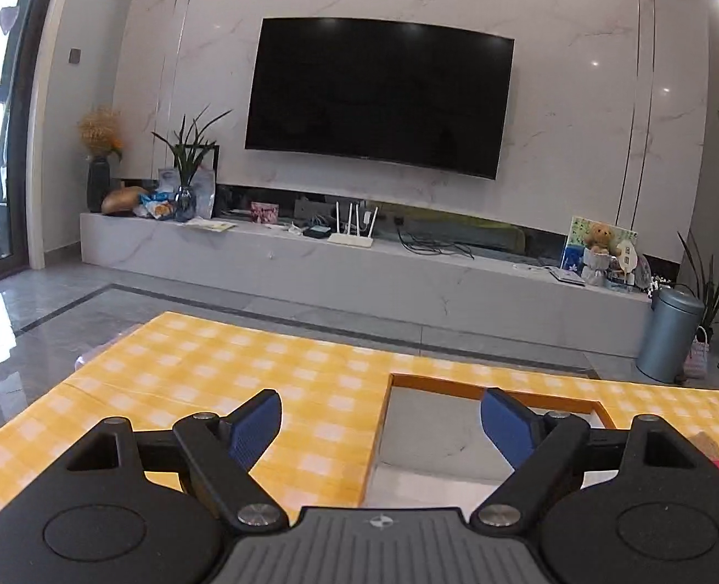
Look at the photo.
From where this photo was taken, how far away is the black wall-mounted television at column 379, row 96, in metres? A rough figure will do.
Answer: It's about 1.72 metres away.
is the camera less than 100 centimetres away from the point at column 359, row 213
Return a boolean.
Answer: False
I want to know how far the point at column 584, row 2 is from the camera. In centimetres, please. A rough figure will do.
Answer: Maybe 145 centimetres.
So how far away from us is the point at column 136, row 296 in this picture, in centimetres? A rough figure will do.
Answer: 179 centimetres from the camera.
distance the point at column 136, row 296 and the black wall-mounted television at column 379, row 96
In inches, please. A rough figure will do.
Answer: 58 inches
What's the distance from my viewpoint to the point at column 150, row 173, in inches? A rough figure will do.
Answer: I'd estimate 84 inches.
